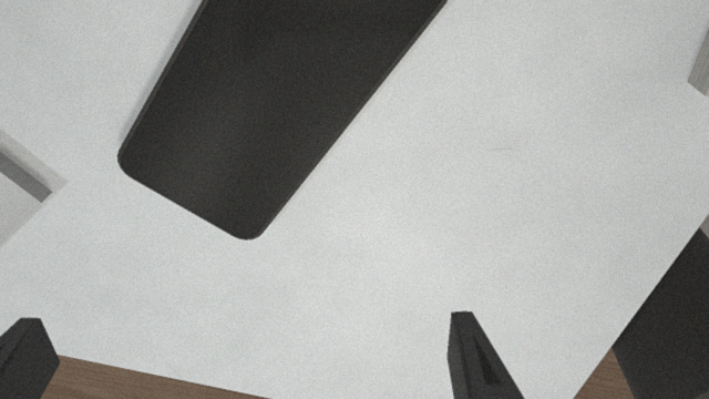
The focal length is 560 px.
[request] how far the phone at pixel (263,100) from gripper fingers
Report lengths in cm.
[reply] About 11.1 centimetres
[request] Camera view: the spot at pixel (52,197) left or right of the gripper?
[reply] Left
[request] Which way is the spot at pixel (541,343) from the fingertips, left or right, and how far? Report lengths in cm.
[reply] Right: 12.0 centimetres
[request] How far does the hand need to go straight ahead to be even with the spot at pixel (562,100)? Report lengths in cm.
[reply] About 11.3 centimetres
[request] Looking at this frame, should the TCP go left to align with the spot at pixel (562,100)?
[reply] No
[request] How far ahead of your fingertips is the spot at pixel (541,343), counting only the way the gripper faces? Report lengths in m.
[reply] About 0.111 metres
